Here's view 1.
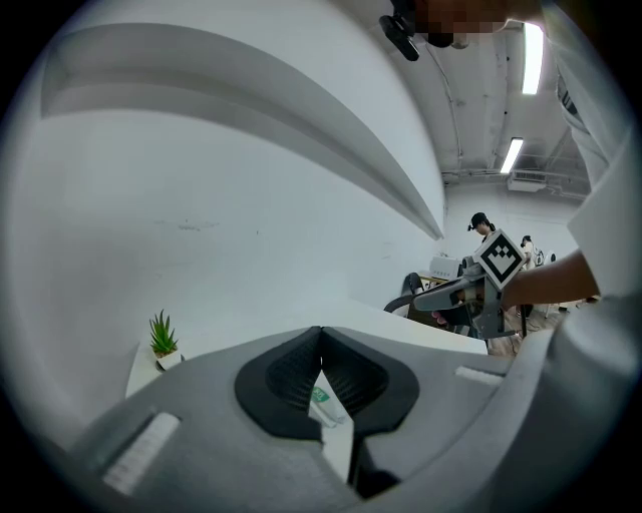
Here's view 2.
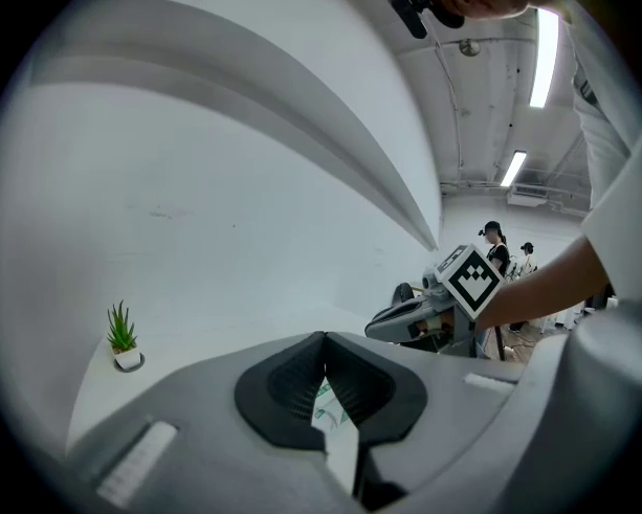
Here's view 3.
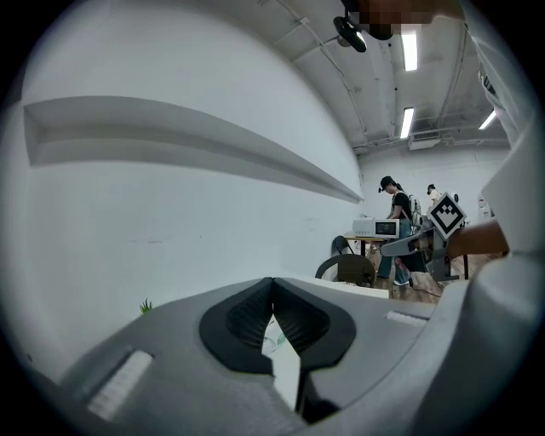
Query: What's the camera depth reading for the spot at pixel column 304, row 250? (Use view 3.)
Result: 3.4 ft.
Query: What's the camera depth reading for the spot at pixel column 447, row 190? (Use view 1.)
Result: 11.1 ft.
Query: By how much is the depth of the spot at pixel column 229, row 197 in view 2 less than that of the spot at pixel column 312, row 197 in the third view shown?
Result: 2.8 ft.
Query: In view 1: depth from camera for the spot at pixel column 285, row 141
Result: 1.4 ft.
